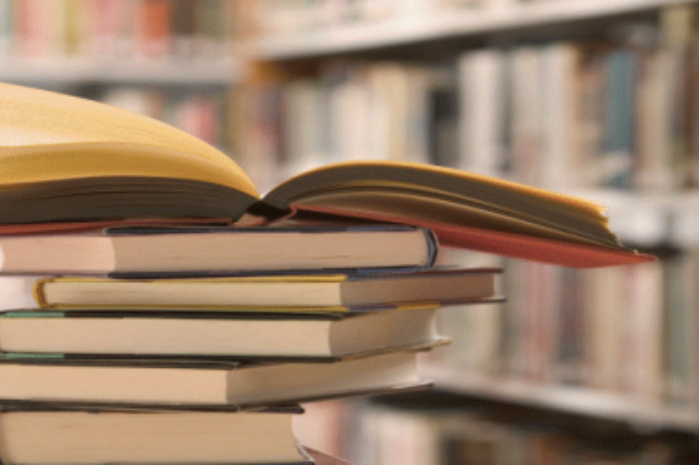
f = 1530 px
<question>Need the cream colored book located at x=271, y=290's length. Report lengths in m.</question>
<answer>Around 0.183 meters long.</answer>
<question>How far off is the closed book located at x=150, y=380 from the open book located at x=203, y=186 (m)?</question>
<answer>I'd say 0.079 meters.</answer>
